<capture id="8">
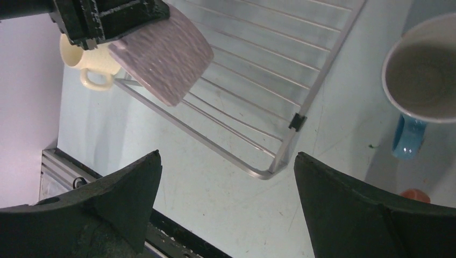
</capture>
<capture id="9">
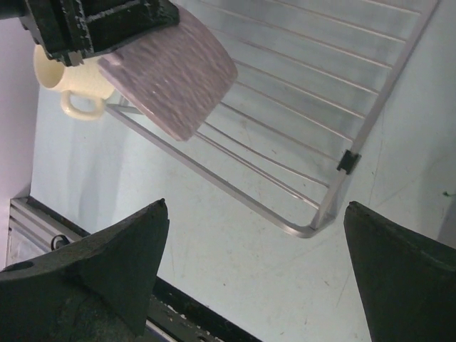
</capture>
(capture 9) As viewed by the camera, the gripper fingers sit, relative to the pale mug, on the right.
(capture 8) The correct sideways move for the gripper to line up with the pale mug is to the left.
